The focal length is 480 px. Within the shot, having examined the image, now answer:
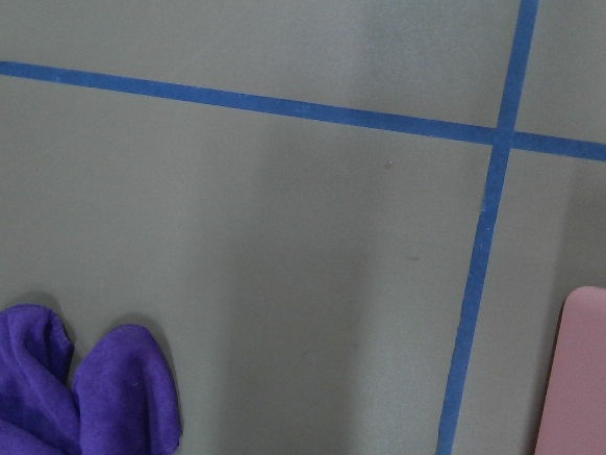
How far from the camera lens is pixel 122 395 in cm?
28.3

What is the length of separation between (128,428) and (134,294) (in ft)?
0.271

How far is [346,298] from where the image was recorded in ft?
0.971

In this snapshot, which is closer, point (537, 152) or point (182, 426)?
point (537, 152)

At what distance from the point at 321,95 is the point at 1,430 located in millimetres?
284

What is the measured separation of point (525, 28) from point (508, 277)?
14.3 cm

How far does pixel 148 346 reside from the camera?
301 mm

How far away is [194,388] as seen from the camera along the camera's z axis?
0.314 m

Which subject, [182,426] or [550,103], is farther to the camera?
[182,426]

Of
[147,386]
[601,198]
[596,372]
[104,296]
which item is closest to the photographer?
[596,372]

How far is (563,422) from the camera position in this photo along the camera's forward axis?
0.243m

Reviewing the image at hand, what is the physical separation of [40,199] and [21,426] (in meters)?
0.150

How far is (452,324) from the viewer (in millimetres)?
287

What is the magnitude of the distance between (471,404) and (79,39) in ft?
1.113

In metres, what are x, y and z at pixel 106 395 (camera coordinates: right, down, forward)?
(-0.113, 0.097, 0.279)

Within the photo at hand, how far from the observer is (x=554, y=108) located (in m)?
0.274

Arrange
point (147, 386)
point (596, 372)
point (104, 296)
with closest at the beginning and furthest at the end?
1. point (596, 372)
2. point (147, 386)
3. point (104, 296)

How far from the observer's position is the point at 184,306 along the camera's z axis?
0.313 m

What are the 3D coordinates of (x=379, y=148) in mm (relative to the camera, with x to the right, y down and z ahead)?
(46, -48, 289)

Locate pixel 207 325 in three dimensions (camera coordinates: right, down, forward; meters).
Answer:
(-0.061, 0.063, 0.311)

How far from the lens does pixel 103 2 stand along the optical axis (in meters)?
0.314

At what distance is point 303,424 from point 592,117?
24.9cm

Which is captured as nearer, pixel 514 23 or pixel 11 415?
pixel 514 23
